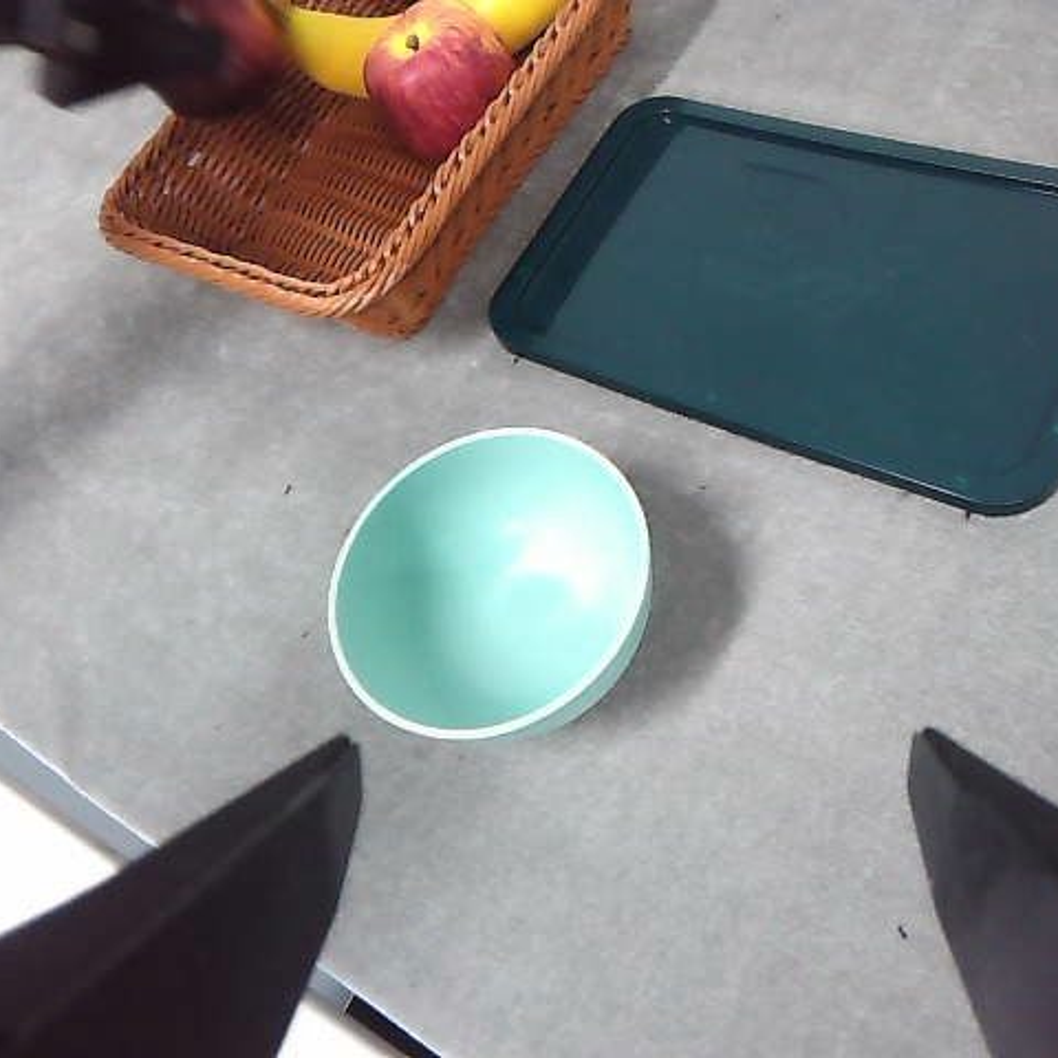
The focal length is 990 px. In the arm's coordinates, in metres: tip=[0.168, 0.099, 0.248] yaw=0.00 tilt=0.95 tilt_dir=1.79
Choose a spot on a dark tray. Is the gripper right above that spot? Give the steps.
Dark tray: pixel (836, 296)
Spot straight below the gripper: (849, 990)
Gap right in the picture ≈ 0.025 m
Gap up in the picture ≈ 0.271 m
Picture right, in the arm's axes = (cos(yaw), sin(yaw)) = (cos(0.00), sin(0.00)) = (1.000, 0.000)
Picture up, in the arm's axes = (-sin(yaw), cos(yaw)) = (0.000, 1.000)
Move = gap right × picture right + gap up × picture up = 0.025 × (1.000, 0.000) + 0.271 × (0.000, 1.000) = (0.025, 0.271) m
New position = tip + move = (0.168, 0.099) + (0.025, 0.271) = (0.193, 0.370) m
Distance to move = √(0.025² + 0.271²) = 0.272 m
Lined up (within 0.02 m)? 0.272 ≥ 0.02, so no
